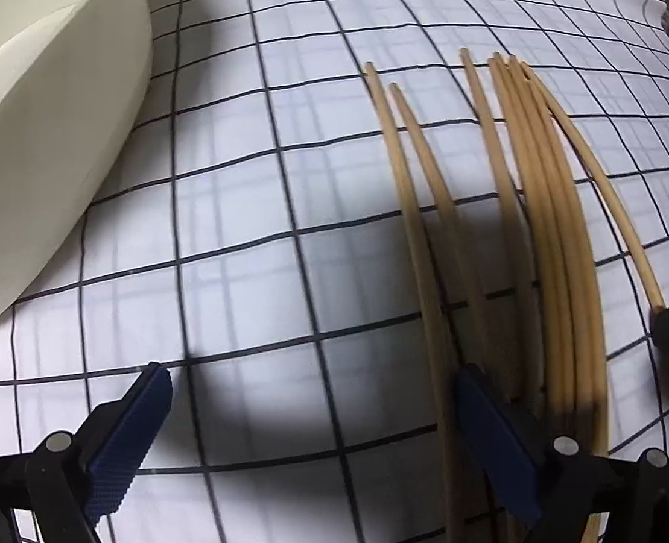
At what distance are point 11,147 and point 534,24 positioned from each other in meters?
0.292

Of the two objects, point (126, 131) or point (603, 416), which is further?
point (126, 131)

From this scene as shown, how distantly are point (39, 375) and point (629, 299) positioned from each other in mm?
260

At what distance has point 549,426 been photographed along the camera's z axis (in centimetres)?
10.8

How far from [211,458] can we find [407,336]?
0.262 feet

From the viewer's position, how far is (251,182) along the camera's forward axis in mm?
143

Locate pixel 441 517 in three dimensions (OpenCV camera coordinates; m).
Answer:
(0.038, 0.084, 0.102)

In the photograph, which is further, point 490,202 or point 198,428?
point 490,202

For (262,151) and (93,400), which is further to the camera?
(262,151)

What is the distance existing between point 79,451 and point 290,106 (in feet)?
0.507

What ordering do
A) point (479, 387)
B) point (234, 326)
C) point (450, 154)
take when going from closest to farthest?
point (479, 387) → point (234, 326) → point (450, 154)

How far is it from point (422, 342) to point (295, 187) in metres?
0.076

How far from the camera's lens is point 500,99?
0.512 feet

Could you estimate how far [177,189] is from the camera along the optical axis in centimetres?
14.3

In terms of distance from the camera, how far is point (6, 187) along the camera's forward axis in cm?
8.0

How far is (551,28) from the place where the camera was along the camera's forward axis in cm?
18.3

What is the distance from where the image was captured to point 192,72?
0.166m

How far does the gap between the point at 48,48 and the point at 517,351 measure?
18.6 centimetres

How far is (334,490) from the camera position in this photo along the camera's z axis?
0.107m

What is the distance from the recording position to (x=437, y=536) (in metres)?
0.100

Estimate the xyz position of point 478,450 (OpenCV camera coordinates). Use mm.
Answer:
(42, 51, 92)

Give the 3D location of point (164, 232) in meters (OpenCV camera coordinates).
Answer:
(-0.068, -0.016, 0.137)

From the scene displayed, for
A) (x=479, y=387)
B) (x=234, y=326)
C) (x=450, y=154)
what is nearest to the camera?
(x=479, y=387)
